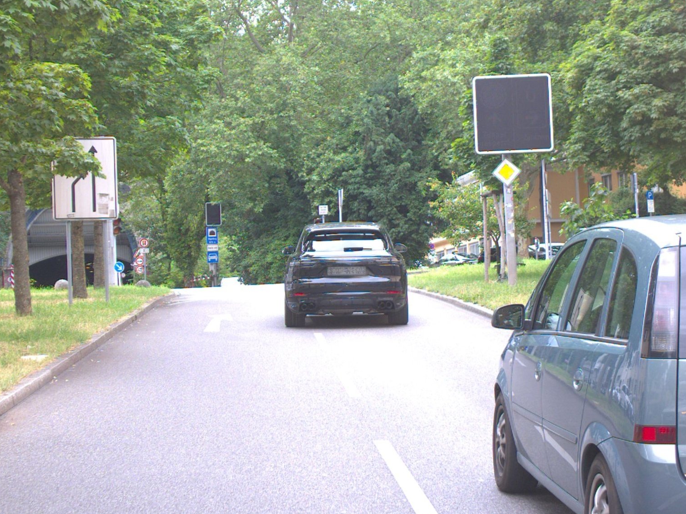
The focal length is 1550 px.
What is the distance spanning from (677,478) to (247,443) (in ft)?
20.7

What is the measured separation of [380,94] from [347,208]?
5.66 m

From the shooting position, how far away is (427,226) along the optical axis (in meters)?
69.0

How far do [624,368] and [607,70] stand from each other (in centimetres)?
2595

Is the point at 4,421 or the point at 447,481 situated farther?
the point at 4,421

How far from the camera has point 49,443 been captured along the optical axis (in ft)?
37.0

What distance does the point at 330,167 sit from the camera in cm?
7100

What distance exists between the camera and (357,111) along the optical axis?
7012cm

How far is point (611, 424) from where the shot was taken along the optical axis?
665cm

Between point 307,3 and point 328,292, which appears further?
point 307,3

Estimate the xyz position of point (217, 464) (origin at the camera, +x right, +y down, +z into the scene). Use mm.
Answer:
(-839, 1375, 10330)

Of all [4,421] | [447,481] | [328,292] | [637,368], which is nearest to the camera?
[637,368]

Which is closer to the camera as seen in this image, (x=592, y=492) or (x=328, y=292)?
(x=592, y=492)

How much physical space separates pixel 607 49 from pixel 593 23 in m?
6.30

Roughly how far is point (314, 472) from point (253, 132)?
6013 cm

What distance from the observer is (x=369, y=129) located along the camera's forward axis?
230 feet

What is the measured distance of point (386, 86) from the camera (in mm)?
71146

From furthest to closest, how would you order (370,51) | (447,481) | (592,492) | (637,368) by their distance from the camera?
1. (370,51)
2. (447,481)
3. (592,492)
4. (637,368)

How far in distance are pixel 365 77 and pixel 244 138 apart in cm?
652

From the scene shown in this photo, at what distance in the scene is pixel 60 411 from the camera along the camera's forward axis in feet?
43.8

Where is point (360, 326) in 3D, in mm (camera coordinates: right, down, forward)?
(281, 1123, 25427)

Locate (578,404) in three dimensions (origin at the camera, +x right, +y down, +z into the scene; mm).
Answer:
(1051, 652, 6948)

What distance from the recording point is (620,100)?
30.5m
